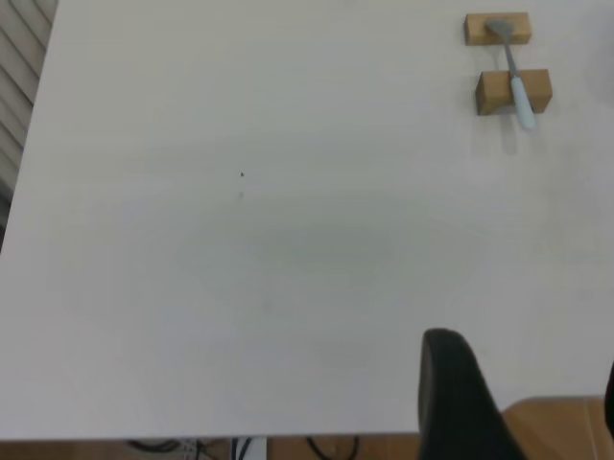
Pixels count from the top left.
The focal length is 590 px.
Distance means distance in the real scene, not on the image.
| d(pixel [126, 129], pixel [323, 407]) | 32.4 cm. |
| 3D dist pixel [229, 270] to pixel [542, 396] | 26.9 cm. |
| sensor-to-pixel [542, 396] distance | 45.2 cm. |
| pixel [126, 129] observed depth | 57.1 cm. |
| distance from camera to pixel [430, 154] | 54.2 cm. |
